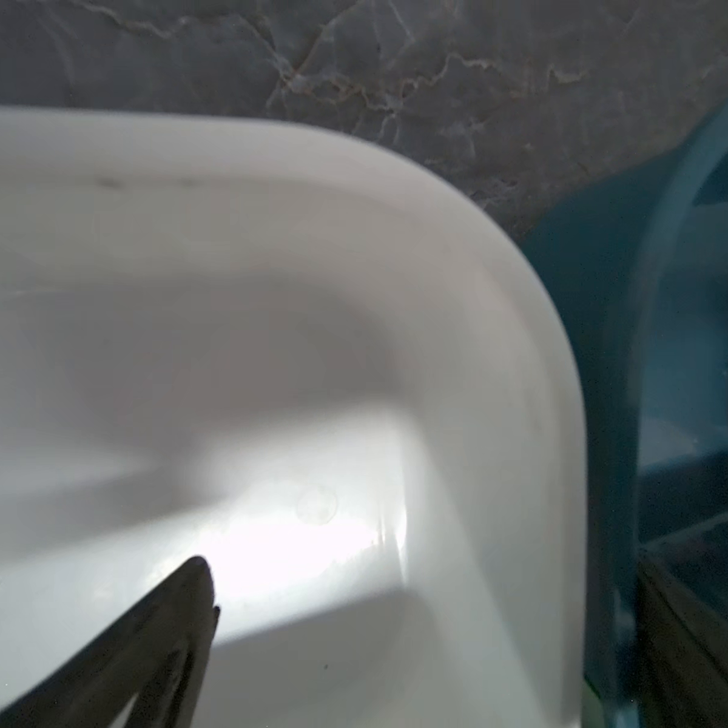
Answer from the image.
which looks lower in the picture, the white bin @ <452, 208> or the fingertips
The fingertips
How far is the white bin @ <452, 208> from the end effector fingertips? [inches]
About 3.1 inches
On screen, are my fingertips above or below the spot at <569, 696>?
Above
